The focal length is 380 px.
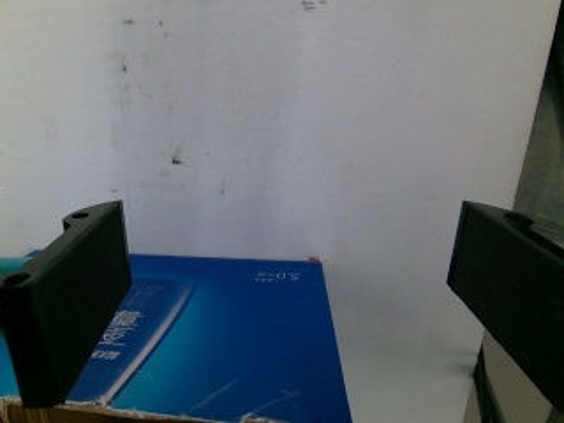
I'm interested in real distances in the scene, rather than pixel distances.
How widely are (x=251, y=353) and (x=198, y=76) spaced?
0.638ft

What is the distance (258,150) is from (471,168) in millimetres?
161

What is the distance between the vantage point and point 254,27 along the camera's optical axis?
0.874 ft

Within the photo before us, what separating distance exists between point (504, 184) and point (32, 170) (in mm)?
372

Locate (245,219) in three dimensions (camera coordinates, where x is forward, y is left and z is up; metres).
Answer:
(0.310, 0.030, -0.006)

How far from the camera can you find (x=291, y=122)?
11.28 inches

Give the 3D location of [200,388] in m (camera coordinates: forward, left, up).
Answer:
(0.178, 0.039, -0.084)

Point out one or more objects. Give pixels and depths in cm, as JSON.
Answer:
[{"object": "box", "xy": [226, 344], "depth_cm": 21.0}]

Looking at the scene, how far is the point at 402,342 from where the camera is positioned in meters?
0.34

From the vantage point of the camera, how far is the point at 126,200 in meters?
0.30

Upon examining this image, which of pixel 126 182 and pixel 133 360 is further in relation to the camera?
pixel 126 182

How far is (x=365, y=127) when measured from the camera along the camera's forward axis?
0.945 feet

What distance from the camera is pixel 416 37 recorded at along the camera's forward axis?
0.884ft

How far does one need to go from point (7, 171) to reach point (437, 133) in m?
0.34

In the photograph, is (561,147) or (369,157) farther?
(561,147)

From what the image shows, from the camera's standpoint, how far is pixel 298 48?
0.889 ft

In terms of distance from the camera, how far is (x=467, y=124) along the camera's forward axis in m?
0.29

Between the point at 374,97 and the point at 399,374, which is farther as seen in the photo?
the point at 399,374
